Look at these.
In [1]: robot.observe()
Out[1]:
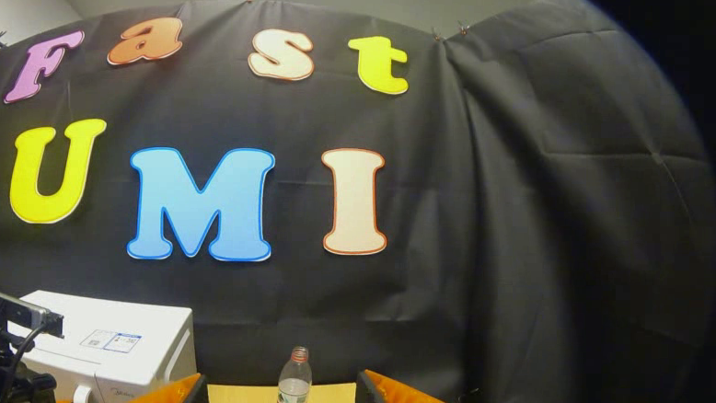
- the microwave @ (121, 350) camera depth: 25 centimetres
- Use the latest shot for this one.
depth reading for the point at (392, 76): 83 centimetres
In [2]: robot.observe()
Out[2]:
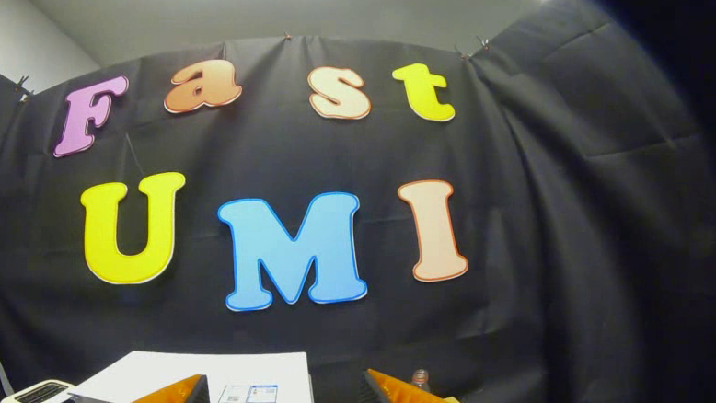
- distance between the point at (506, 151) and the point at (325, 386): 94 centimetres
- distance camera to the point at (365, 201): 73 centimetres
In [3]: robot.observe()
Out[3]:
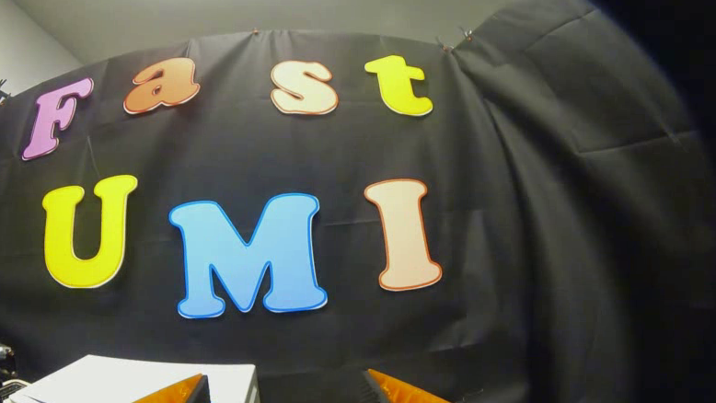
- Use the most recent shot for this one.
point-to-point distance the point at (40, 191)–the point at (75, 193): 15 centimetres
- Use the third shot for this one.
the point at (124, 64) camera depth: 61 centimetres
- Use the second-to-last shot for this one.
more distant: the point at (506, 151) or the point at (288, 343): the point at (506, 151)
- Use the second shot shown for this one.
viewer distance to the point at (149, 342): 49 centimetres
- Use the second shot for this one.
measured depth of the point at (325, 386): 56 centimetres
